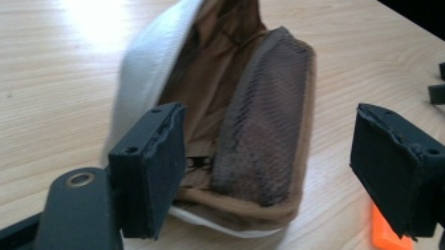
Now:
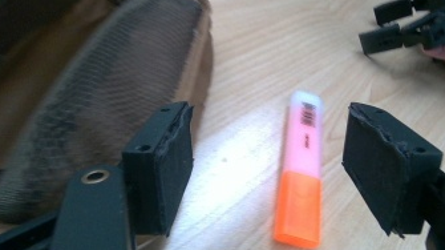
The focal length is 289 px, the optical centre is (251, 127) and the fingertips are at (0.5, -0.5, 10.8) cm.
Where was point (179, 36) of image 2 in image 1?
[298, 75]
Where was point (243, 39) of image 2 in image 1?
[330, 80]
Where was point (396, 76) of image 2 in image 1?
out of view
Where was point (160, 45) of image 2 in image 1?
[287, 81]
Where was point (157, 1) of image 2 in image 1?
[280, 46]
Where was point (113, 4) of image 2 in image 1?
[232, 42]
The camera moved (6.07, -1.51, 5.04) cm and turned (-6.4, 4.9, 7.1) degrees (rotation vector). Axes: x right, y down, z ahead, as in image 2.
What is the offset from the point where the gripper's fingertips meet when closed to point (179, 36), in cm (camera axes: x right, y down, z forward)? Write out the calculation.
In image 1: (298, 75)
Lens distortion: small
With the camera's turn undone = (298, 75) rotated by (6.4, -4.9, -7.1) degrees = (265, 38)
Shift in x = 265 - 179 = 86 px
Pixels from centre = 265 - 251 = 14 px
Depth = (focal length * move right - pixels from centre * move ahead) / shift = (289 * 6.07 - 14 * 5.04) / 86 = (1754.23 - 70.56) / 86 = 1683.67 / 86 = 19.6 cm
Right of the camera = (x - centre x) * depth / focal length = (179 - 251) * 19.6 / 289 = -4.9 cm
Down from the camera = (y - centre y) * depth / focal length = (36 - 127) * 19.6 / 289 = -6.2 cm
From the fingertips = (right, down, depth) - fingertips = (-4.9, -6.2, 19.6) - (0.5, -0.5, 10.8) = (-5.4, -5.7, 8.8) cm
Between the fingers? no
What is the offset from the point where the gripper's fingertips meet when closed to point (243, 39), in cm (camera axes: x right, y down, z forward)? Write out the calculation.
In image 1: (330, 80)
Lens distortion: small
With the camera's turn undone = (330, 80) rotated by (6.4, -4.9, -7.1) degrees = (297, 39)
Shift in x = 297 - 243 = 54 px
Pixels from centre = 297 - 251 = 46 px
Depth = (focal length * move right - pixels from centre * move ahead) / shift = (289 * 6.07 - 46 * 5.04) / 54 = (1754.23 - 231.84) / 54 = 1522.39 / 54 = 28.2 cm
Right of the camera = (x - centre x) * depth / focal length = (243 - 251) * 28.2 / 289 = -0.8 cm
Down from the camera = (y - centre y) * depth / focal length = (39 - 127) * 28.2 / 289 = -8.6 cm
From the fingertips = (right, down, depth) - fingertips = (-0.8, -8.6, 28.2) - (0.5, -0.5, 10.8) = (-1.3, -8.1, 17.4) cm
Between the fingers? no
